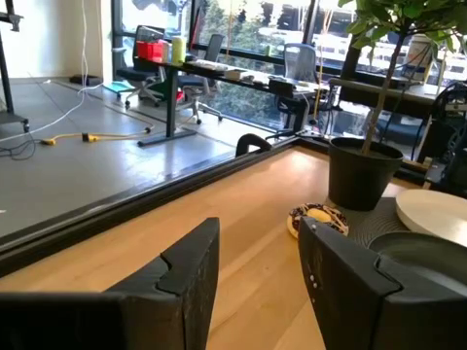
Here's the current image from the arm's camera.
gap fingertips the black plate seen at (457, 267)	16.3 inches.
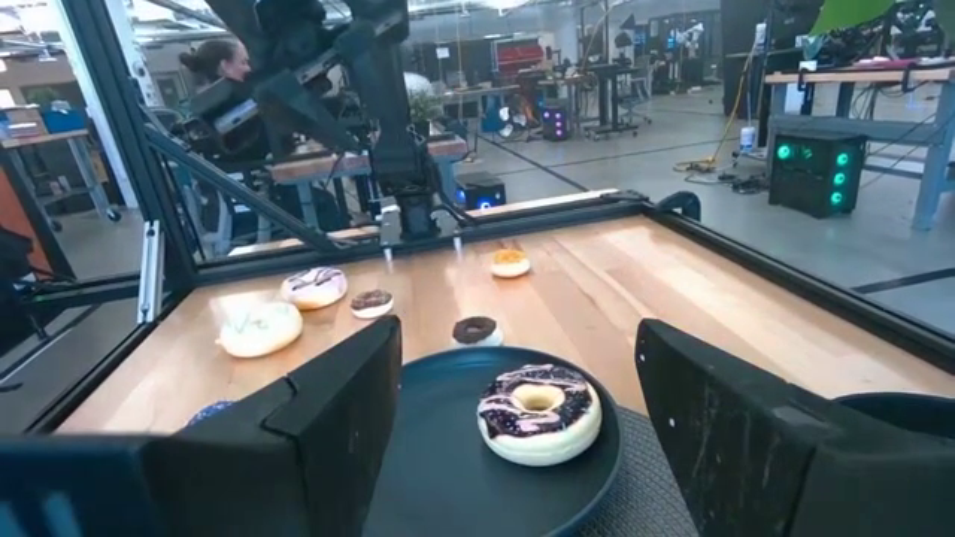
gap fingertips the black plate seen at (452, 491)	9.2 inches.
